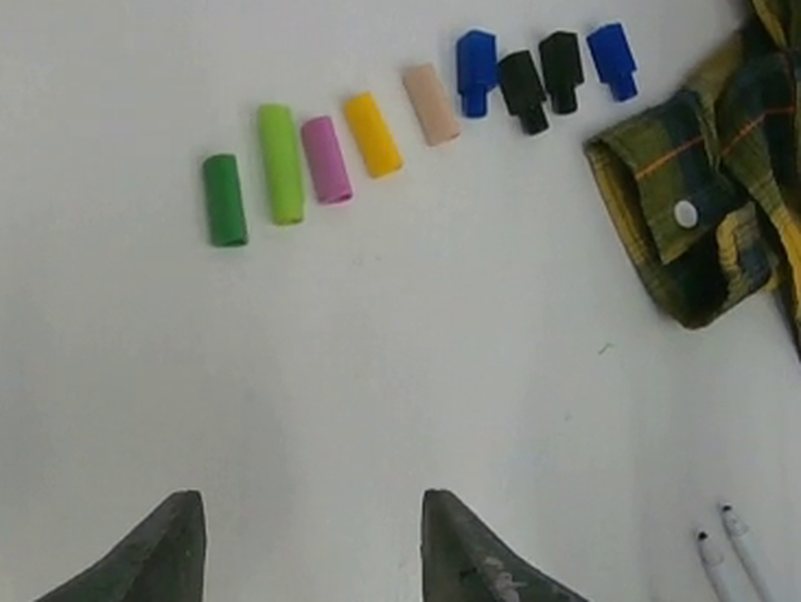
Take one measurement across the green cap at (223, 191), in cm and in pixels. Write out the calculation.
Physical size: about 3.1 cm
Edge pixels: (219, 156), (230, 245)
Size in pixels = sqrt((230 - 219)^2 + (245 - 156)^2) = 90 px
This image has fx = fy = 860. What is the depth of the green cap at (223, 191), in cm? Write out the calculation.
Depth = focal length * physical size / size in pixels = 860 * 3.1 / 90 = 29.6 cm
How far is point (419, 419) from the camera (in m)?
0.32
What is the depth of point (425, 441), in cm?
32.1
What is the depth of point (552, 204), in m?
0.36
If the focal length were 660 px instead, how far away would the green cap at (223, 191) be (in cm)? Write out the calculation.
Depth = focal length * physical size / size in pixels = 660 * 3.1 / 90 = 22.7 cm
